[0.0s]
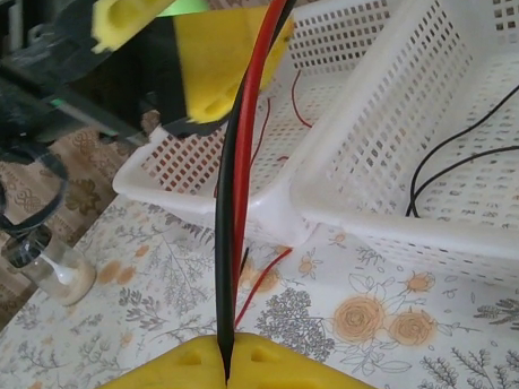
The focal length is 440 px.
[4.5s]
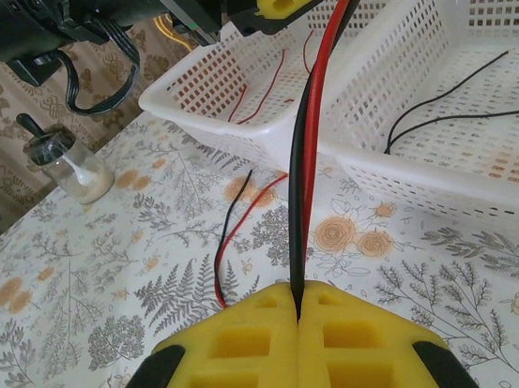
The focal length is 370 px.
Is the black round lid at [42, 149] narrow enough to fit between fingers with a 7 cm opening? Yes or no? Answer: yes
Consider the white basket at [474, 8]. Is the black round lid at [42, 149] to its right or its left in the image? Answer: left
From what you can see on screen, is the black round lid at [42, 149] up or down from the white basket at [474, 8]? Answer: down
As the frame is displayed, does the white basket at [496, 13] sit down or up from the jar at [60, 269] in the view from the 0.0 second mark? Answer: up
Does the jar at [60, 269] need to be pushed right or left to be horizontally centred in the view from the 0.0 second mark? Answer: right
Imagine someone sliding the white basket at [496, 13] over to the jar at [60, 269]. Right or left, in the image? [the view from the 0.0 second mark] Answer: left
